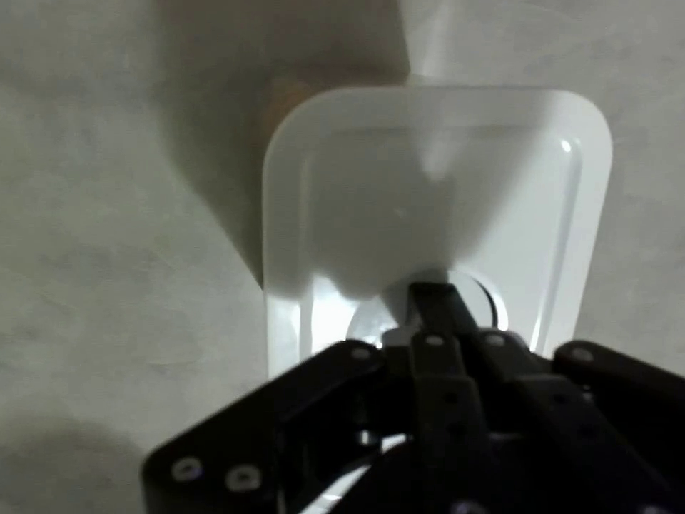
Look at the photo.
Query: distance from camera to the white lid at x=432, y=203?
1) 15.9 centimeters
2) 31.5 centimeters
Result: 1
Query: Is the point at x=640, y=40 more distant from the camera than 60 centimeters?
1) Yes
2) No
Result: 2
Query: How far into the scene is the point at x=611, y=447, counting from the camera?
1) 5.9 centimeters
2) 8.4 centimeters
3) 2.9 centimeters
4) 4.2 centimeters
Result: 2
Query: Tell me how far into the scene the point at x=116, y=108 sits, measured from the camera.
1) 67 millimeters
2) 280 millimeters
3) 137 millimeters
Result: 2
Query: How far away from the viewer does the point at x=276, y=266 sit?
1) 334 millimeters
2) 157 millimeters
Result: 2
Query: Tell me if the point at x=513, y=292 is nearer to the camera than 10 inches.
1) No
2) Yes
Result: 2
